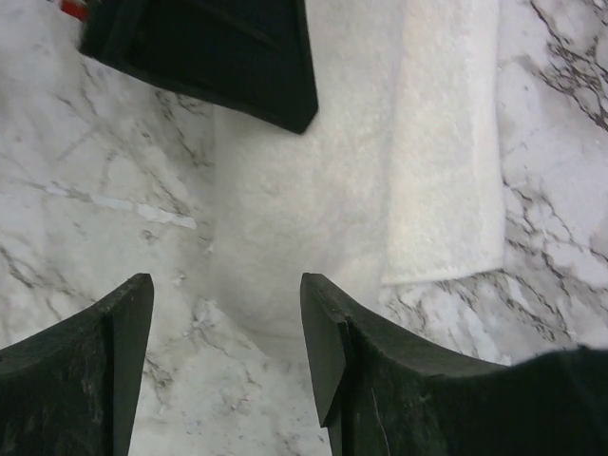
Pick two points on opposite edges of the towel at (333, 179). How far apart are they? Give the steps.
Actual span ≈ 14.0 cm
Opposite edges: (216, 179), (500, 179)
Span in pixels = 500 - 216 = 284 px
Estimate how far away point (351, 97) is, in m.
0.158
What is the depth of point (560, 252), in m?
0.201
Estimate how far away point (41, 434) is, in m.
0.066
